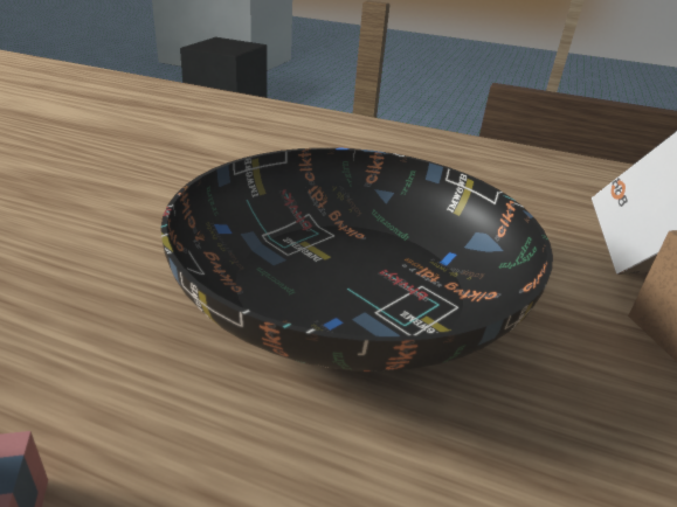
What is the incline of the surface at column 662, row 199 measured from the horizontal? 90 degrees.
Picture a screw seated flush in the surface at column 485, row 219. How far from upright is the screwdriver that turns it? 61 degrees.
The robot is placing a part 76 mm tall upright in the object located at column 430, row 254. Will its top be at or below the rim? No.
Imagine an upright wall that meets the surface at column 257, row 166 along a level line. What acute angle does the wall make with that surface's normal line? 82 degrees.
